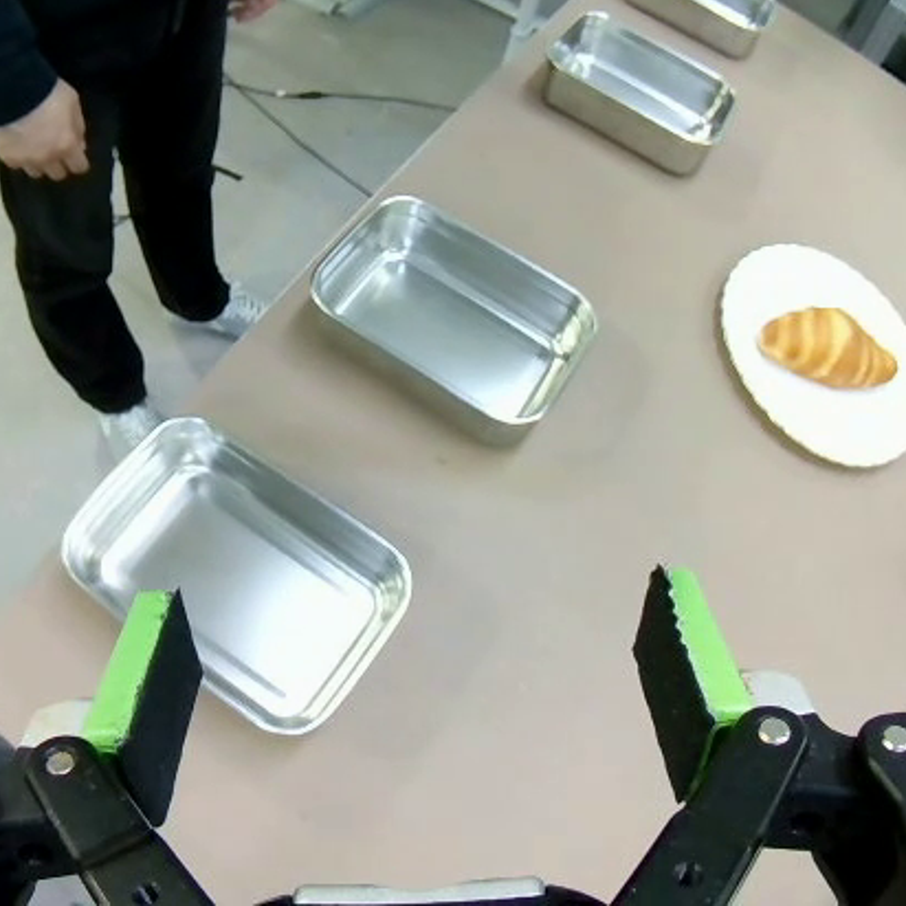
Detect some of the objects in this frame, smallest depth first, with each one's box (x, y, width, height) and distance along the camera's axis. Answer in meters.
- silver metal tray: [62, 418, 349, 316], 0.486 m
- croissant: [759, 308, 138, 81], 0.581 m
- silver metal tray: [312, 198, 284, 246], 0.596 m
- silver metal tray: [545, 13, 189, 163], 0.759 m

